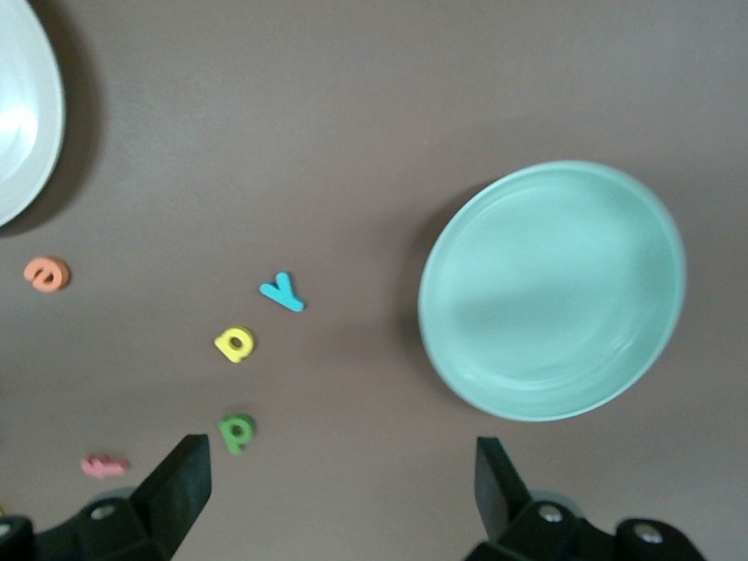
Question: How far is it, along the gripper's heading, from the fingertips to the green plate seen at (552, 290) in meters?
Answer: 0.194 m

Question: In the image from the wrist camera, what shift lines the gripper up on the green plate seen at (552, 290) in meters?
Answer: Right by 0.150 m and up by 0.031 m

